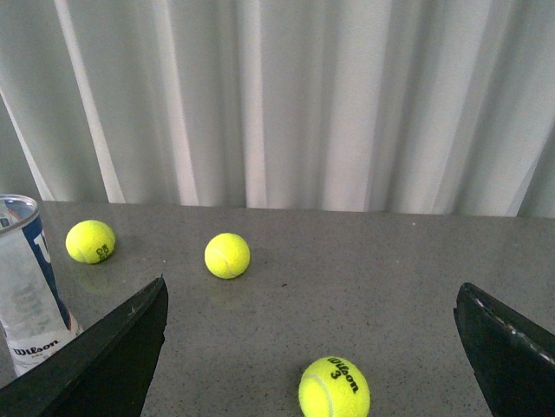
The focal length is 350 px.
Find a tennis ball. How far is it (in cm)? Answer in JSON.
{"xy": [333, 387], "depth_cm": 31.3}
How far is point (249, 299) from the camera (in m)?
0.496
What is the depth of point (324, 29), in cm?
56.8
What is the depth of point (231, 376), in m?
0.387
